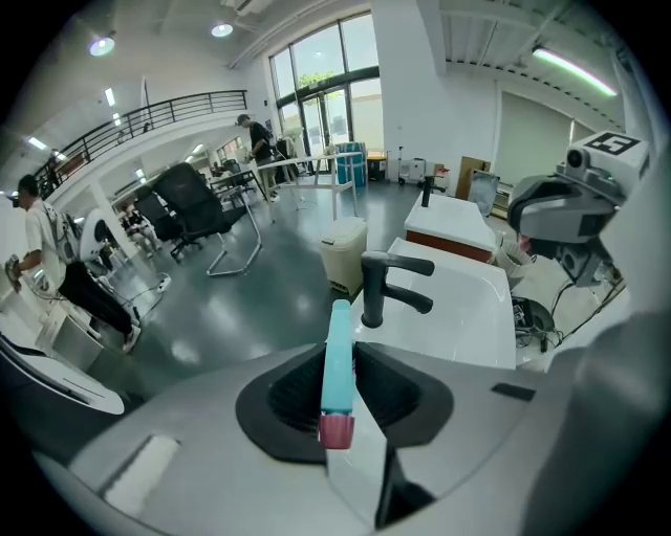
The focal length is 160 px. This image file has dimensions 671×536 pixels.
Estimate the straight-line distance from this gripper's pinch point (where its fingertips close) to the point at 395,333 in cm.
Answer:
25.0

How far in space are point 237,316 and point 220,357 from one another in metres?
0.285

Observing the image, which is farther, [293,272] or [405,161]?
[405,161]

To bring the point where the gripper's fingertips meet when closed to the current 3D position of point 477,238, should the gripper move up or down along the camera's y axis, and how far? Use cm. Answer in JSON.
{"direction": "up", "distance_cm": 17.1}

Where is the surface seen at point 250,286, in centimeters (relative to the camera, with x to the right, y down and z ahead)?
(-67.8, 15.7, 113.4)

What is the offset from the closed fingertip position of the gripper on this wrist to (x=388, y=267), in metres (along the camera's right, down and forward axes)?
(0.066, -0.052, 0.112)

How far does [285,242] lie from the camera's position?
5.140 feet

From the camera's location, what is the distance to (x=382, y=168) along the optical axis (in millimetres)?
3102

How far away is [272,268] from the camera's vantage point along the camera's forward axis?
1272 mm

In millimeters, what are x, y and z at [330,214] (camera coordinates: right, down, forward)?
(-86, -682, 2000)

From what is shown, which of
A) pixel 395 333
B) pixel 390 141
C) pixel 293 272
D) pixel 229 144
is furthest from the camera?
pixel 229 144

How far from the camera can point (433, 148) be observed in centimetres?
243.8

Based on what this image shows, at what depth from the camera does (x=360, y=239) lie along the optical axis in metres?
0.778

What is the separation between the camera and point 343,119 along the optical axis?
315.0 centimetres

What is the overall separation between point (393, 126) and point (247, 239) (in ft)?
11.556

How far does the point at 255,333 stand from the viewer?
83.6cm

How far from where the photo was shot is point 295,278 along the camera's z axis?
1153mm

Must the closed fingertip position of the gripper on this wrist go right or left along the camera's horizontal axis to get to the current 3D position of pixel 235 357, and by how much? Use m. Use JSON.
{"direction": "left", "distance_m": 0.579}

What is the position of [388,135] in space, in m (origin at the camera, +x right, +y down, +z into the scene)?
(1.089, -2.800, 2.722)

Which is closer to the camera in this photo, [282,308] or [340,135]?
[282,308]

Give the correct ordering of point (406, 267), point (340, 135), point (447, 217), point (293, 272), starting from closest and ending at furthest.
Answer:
point (406, 267) < point (447, 217) < point (293, 272) < point (340, 135)

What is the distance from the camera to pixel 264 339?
2.640 ft

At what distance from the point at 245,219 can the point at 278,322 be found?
2140mm

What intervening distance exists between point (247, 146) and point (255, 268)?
5.280m

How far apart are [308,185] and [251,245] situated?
918mm

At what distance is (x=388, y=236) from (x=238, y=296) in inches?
56.48

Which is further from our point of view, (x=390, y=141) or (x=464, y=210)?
(x=390, y=141)
